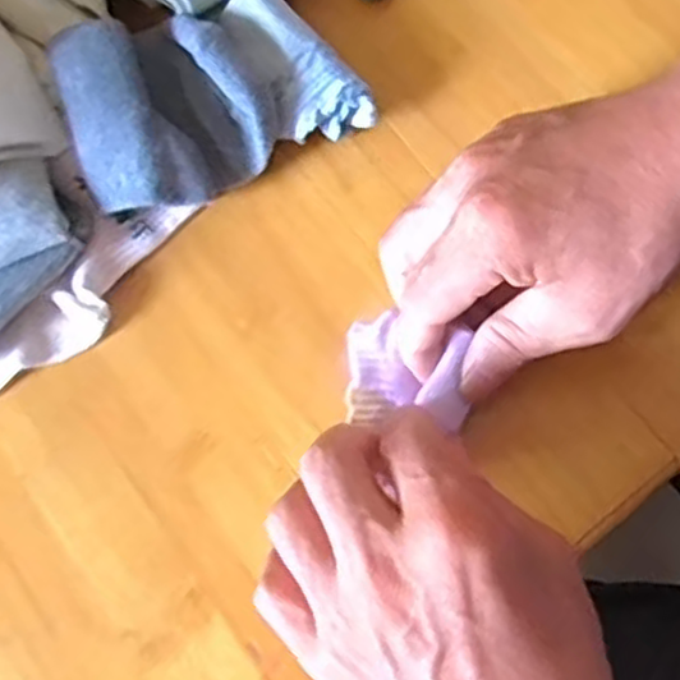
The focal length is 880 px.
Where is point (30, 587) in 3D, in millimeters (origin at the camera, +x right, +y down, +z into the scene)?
(-127, 104, 404)

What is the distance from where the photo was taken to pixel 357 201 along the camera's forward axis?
0.414 meters

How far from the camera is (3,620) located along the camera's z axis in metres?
0.404

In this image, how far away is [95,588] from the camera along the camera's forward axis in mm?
398

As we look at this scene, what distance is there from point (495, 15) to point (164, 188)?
0.589 ft

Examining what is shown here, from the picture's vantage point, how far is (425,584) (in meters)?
0.275

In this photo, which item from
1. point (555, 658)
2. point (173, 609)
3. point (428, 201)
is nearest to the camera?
point (555, 658)

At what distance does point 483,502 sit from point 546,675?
0.057 metres

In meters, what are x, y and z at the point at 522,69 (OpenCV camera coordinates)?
(0.089, -0.131, 0.414)

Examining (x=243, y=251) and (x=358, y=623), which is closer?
(x=358, y=623)

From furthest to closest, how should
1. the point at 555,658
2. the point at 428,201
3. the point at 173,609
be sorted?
the point at 173,609, the point at 428,201, the point at 555,658

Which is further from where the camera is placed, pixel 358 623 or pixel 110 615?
pixel 110 615

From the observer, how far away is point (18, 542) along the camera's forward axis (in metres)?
0.409

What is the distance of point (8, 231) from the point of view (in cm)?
40.6

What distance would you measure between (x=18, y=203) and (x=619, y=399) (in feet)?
0.889

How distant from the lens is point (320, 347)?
15.85 inches

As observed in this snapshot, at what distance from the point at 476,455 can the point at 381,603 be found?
0.110 meters

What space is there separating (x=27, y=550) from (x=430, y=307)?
0.209 meters

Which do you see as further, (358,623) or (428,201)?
(428,201)

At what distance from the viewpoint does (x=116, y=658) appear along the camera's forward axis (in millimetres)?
387

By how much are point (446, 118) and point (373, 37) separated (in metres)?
0.058

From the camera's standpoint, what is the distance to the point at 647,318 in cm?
37.3

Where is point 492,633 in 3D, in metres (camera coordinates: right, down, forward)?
(0.048, 0.091, 0.271)
